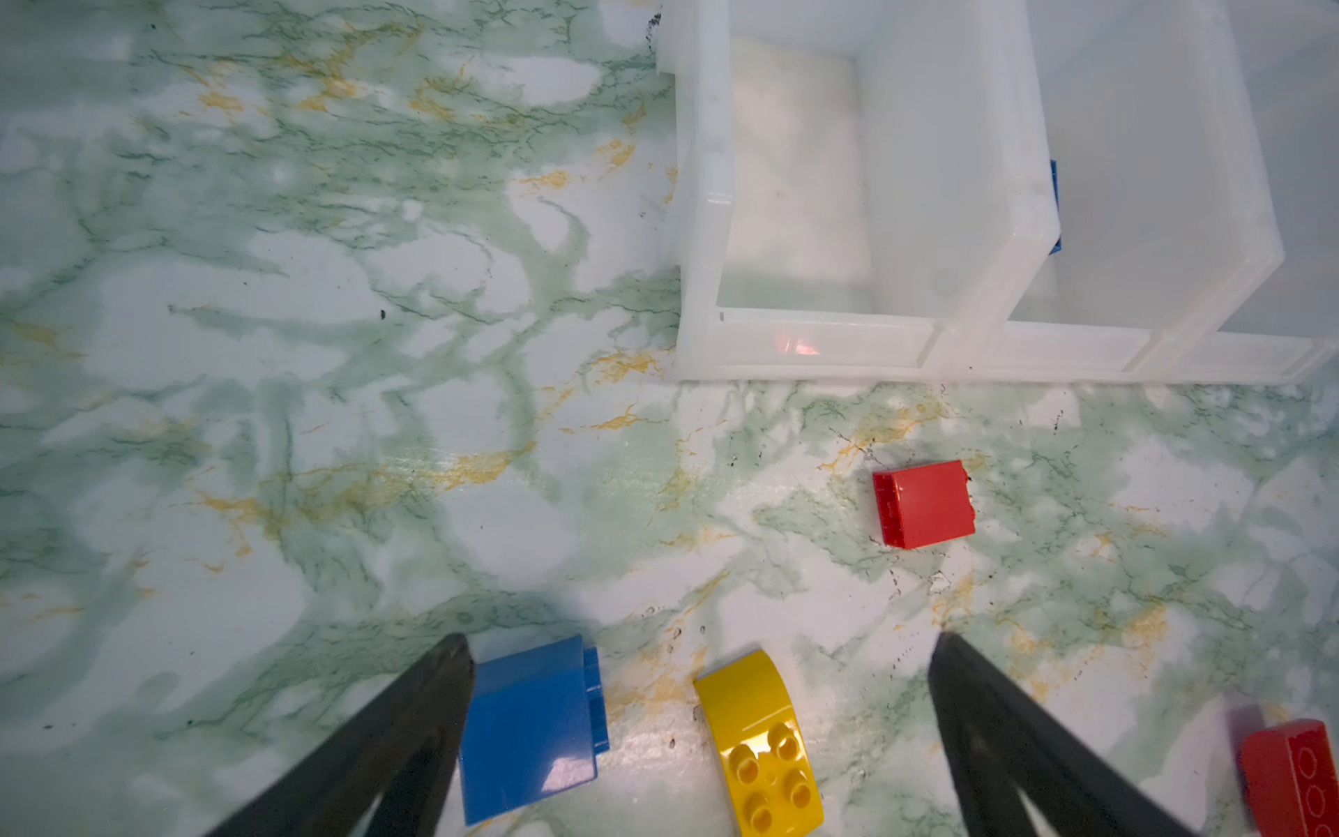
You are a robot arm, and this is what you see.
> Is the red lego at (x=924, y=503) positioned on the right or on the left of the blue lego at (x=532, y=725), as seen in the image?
right
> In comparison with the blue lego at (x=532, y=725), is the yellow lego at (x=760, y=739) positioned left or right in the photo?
right
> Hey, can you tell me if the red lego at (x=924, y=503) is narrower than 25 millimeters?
no
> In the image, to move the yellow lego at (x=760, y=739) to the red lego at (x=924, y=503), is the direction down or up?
up
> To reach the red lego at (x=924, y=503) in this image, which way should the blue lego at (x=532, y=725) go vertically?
up
